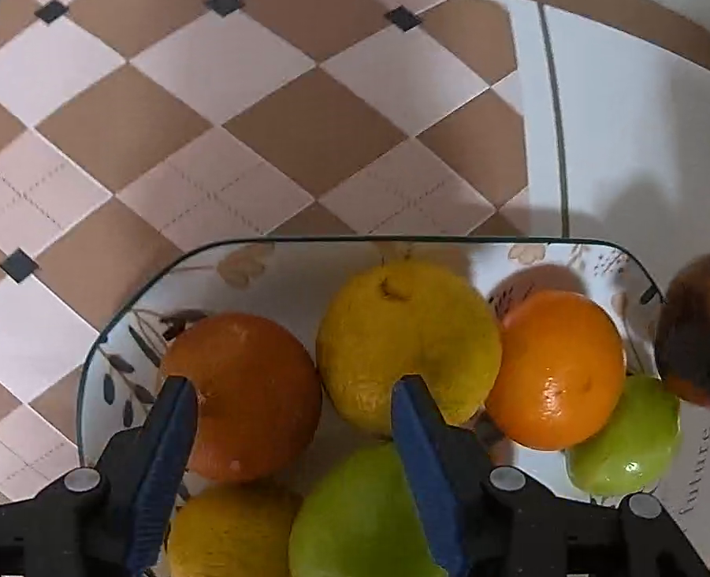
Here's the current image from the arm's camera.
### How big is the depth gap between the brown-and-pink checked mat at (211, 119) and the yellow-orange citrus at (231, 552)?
51 mm

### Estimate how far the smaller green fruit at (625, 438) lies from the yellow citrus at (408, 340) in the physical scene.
123 mm

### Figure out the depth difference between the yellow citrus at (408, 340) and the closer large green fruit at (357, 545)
32 mm

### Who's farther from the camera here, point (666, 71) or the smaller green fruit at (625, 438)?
point (666, 71)

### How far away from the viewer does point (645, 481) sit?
181 mm

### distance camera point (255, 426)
141 mm

